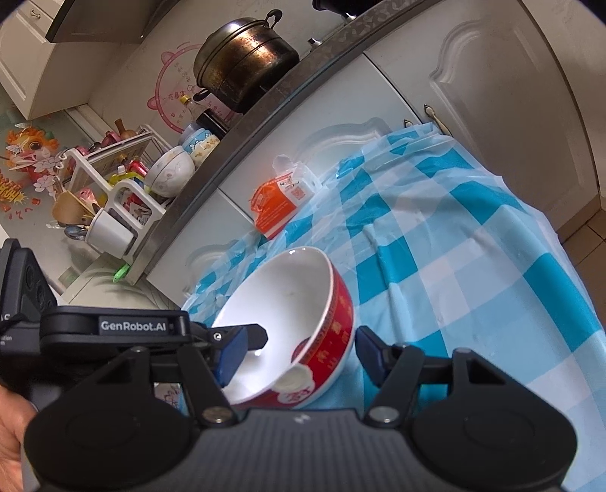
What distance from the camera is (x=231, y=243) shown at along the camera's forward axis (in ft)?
2.108

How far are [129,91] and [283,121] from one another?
36.73 inches

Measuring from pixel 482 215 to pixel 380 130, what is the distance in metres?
0.374

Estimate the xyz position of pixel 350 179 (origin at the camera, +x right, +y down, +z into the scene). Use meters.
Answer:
(0.075, -0.132, 0.420)

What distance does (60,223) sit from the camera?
51.5 cm

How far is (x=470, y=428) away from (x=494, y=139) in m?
0.600

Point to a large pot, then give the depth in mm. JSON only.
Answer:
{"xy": [246, 64], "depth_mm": 537}

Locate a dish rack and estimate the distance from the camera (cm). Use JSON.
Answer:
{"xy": [114, 189], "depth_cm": 58.1}

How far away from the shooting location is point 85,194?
57.5cm

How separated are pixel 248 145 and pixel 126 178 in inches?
14.08

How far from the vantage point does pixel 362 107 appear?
447 mm

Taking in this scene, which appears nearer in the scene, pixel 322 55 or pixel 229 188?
pixel 322 55

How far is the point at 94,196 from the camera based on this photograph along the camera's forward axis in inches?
23.42

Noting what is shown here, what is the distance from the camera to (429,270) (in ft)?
0.579

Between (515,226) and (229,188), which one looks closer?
(515,226)

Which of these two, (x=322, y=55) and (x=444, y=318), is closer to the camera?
(x=444, y=318)

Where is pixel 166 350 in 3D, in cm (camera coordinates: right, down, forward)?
(-6.7, 4.2, 12.3)

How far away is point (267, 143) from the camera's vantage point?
19.84 inches

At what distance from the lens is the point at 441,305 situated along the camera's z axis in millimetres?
149
